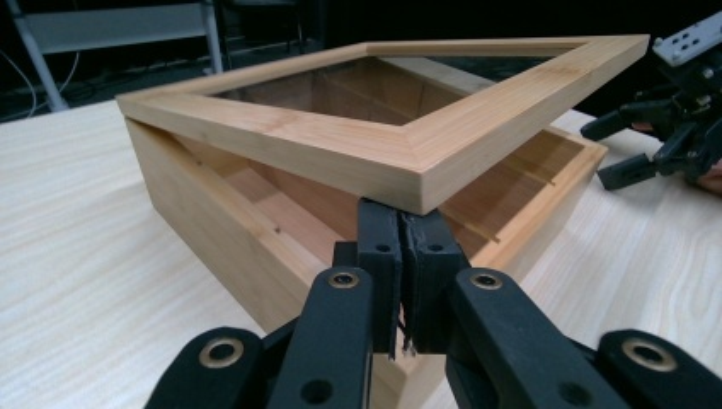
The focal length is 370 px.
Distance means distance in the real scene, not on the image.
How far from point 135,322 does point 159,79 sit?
7.031 feet

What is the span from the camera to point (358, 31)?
1426 millimetres

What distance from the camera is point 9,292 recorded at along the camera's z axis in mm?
211

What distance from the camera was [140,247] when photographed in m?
0.245

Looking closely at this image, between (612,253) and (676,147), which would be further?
(676,147)

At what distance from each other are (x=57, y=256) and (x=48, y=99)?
1815 mm

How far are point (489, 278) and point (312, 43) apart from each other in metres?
2.808

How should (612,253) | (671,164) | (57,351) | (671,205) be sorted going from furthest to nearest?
(671,205) → (671,164) → (612,253) → (57,351)

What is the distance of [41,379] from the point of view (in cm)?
17.5

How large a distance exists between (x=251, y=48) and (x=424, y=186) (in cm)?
268.3

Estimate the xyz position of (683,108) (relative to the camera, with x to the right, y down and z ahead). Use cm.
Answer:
(28.9, -8.7, 32.9)

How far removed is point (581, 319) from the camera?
9.01 inches

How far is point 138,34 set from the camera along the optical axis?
1.679 m

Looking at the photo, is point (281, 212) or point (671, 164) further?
point (671, 164)

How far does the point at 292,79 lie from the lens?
0.975 ft

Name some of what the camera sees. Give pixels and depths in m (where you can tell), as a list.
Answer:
- lid [401, 128]
- box [212, 212]: 0.185 m

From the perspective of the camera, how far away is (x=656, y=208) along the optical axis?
332mm

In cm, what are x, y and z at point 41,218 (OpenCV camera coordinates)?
(-22.6, 1.0, 25.9)
